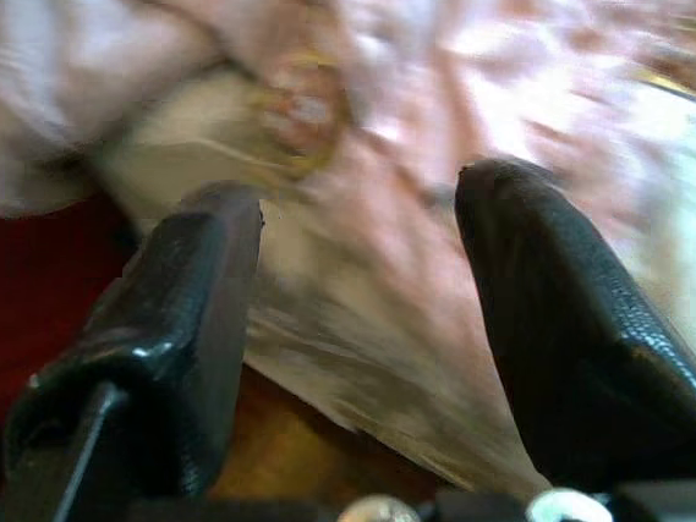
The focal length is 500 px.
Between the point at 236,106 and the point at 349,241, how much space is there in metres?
0.117

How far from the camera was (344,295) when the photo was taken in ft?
0.888

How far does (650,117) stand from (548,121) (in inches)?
1.98

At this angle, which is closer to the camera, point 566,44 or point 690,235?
point 690,235

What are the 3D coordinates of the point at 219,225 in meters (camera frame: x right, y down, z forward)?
(-0.018, -0.005, 0.069)

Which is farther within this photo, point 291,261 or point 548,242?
point 291,261

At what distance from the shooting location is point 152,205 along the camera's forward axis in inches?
12.94

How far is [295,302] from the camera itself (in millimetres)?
296

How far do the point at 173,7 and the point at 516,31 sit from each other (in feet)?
0.697

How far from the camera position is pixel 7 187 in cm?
31.2

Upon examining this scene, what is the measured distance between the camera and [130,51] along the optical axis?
0.309 metres

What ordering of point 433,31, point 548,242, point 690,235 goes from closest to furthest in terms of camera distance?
point 548,242 < point 690,235 < point 433,31

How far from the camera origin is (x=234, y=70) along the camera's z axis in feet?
1.001

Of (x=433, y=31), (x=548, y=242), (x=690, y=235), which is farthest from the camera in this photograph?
(x=433, y=31)

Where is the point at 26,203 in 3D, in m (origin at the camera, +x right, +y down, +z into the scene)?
(-0.216, -0.039, 0.329)

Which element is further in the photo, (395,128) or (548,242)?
(395,128)

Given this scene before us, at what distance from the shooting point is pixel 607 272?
60 millimetres

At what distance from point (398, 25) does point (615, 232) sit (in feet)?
0.537

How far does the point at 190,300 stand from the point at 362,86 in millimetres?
233

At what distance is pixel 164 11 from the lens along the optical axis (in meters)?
0.307

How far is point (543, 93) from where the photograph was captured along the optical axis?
26.7 centimetres

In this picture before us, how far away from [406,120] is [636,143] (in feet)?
0.377

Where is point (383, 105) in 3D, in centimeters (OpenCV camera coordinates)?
(1.9, -8.6, 26.9)
